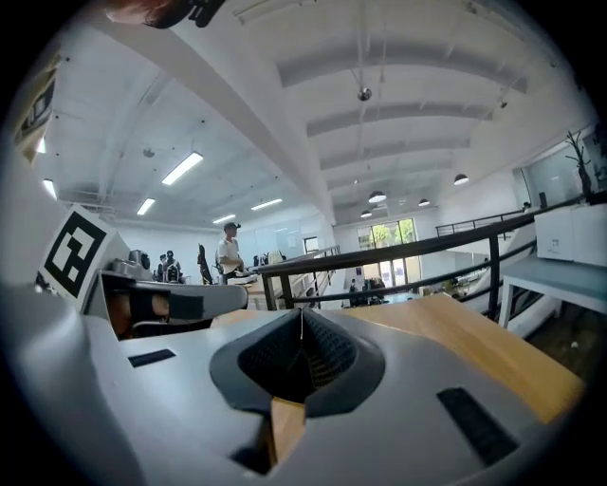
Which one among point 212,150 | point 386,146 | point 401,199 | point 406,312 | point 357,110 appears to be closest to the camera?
point 406,312

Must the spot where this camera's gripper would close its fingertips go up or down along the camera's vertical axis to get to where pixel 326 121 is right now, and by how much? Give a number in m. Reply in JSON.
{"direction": "up", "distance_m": 2.748}

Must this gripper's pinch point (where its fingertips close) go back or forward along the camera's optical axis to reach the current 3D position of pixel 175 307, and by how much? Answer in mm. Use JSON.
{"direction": "back", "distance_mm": 24}

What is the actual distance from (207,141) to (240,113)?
258.5cm

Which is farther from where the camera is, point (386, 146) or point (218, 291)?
point (386, 146)

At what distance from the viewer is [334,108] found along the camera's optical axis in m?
2.349

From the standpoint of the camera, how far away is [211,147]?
8.765ft

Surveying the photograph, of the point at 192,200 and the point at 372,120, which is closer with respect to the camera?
the point at 372,120

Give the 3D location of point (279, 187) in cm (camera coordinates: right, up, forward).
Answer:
(-89.7, 196.6, 525.4)

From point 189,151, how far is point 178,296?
4082 millimetres

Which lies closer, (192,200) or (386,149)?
(386,149)

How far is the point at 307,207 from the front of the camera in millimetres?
6001

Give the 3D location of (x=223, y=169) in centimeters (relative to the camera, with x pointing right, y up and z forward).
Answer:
(-227.1, 198.8, 356.0)

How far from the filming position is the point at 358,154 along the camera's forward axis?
380.3cm

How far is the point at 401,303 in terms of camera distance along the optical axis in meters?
0.553

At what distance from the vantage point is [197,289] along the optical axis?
9.9 cm

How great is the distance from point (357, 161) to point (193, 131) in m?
4.369

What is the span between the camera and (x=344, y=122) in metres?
2.660

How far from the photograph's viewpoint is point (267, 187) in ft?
16.757

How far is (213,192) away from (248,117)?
183.56 inches

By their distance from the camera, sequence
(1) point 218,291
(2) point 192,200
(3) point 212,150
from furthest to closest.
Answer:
1. (2) point 192,200
2. (3) point 212,150
3. (1) point 218,291

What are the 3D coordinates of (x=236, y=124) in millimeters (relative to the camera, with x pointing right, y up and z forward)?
(-542, 936, 929)

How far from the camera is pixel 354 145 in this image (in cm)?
352.1

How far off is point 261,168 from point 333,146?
218.2 cm

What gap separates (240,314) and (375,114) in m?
4.137

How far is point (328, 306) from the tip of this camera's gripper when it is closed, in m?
2.489

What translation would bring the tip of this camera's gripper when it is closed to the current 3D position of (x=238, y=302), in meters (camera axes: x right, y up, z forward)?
(-0.054, -0.007, 0.017)
